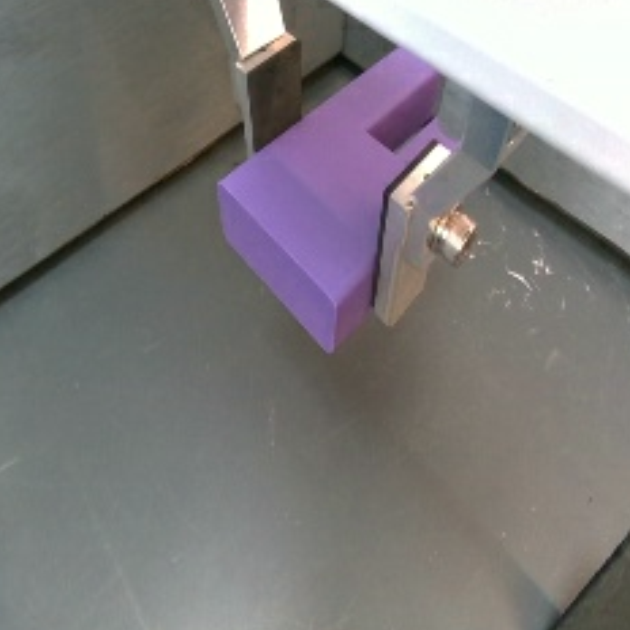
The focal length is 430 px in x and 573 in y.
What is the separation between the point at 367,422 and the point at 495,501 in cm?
5.6

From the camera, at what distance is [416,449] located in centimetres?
18.2

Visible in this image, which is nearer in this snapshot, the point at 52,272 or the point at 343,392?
the point at 343,392

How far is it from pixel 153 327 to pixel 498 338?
17.1 centimetres

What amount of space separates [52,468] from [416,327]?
0.172 meters

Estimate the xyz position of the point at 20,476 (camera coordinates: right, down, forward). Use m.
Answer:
(-0.125, 0.052, 0.177)

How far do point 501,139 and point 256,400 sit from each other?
0.445ft

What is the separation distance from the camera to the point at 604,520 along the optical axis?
168mm

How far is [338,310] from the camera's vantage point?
11.7 centimetres

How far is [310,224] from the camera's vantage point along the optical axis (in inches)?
5.00

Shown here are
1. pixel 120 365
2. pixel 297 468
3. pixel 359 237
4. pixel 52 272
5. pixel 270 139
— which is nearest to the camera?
pixel 359 237

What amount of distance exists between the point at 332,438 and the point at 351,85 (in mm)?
109

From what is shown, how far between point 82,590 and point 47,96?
0.183 m

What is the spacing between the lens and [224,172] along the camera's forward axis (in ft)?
0.865

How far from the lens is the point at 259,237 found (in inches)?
5.12

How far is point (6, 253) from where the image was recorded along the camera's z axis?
0.214 meters

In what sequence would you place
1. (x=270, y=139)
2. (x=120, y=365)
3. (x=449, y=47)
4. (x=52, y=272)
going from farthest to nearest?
(x=52, y=272) → (x=120, y=365) → (x=270, y=139) → (x=449, y=47)

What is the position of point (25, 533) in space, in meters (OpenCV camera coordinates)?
(-0.116, 0.066, 0.167)

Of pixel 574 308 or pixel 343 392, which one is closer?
pixel 343 392

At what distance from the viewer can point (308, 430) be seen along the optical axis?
0.186 m

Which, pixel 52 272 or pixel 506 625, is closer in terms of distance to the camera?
pixel 506 625

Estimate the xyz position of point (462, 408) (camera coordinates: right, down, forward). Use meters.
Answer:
(0.066, 0.032, 0.191)

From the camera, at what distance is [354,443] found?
0.601ft
